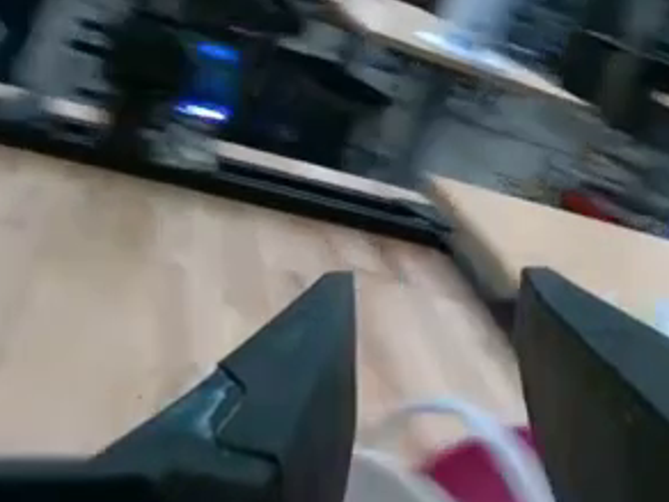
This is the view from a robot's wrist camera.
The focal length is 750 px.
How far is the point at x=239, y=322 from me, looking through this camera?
0.6 m
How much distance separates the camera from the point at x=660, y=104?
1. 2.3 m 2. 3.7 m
2. 3.7 m
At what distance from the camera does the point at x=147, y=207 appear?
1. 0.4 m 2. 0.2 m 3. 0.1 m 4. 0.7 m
4. 0.7 m
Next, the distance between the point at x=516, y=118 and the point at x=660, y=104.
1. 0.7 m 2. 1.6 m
1. 0.7 m
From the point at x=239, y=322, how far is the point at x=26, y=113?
0.3 m
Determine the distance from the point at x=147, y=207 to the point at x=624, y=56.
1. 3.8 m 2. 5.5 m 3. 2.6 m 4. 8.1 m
1. 3.8 m
